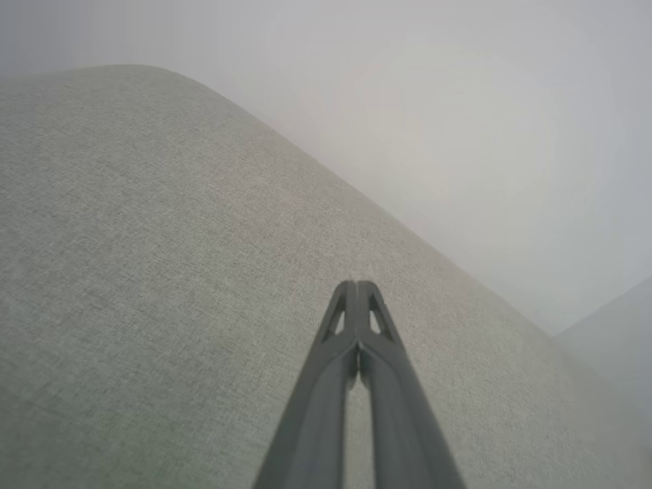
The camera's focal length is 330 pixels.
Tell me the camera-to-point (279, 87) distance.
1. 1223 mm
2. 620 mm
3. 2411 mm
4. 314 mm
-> 2.
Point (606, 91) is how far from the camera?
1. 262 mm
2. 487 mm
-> 2.
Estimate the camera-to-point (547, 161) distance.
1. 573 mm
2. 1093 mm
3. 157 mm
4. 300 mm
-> 1.
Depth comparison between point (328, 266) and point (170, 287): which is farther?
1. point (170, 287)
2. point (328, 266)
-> 2.
